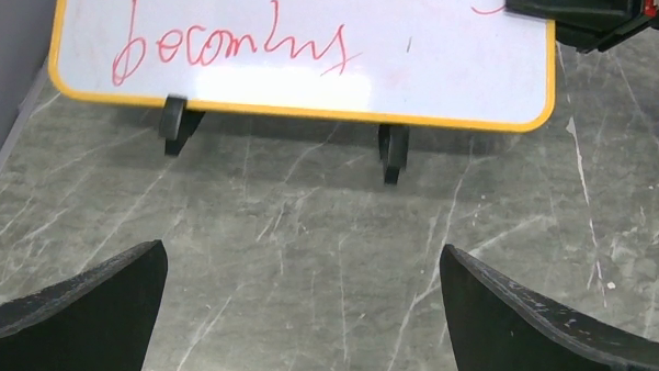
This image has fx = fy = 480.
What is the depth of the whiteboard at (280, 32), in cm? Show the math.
True size ≈ 34.7 cm
Edges: (54, 32), (553, 32)
Size in pixels = 553 - 54 = 499 px
Depth = focal length × true size / size in pixels = 480 × 34.7 / 499 = 33.4 cm
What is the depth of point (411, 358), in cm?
35.1
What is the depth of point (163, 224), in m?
0.377
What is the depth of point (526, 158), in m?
0.449
